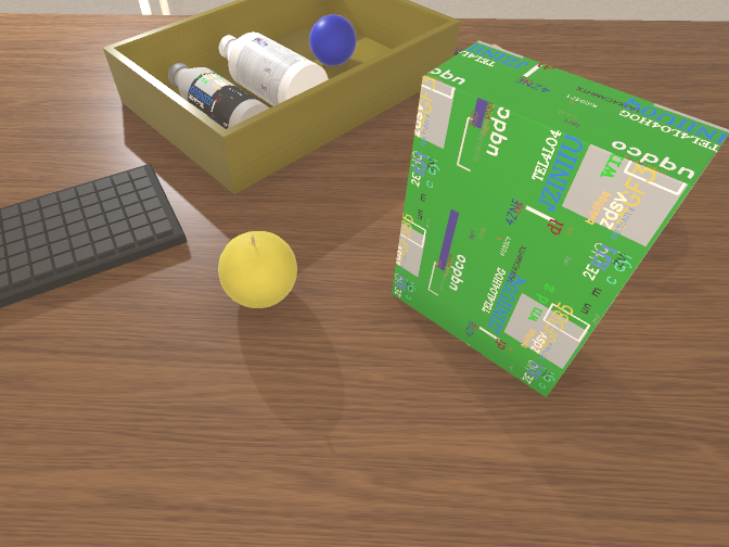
Question: From this vantage point, how far off is the spot at pixel (680, 441)?
1. 16 inches 2. 8 inches
Answer: 1

Question: Not the pixel distance, the real one: how far is the bottle at (214, 94) from the ball at (333, 40)?
1. 8 inches 2. 12 inches
Answer: 1

Question: For this image, determine the depth of the bottle at (214, 94).
1. 23 inches 2. 11 inches
Answer: 1

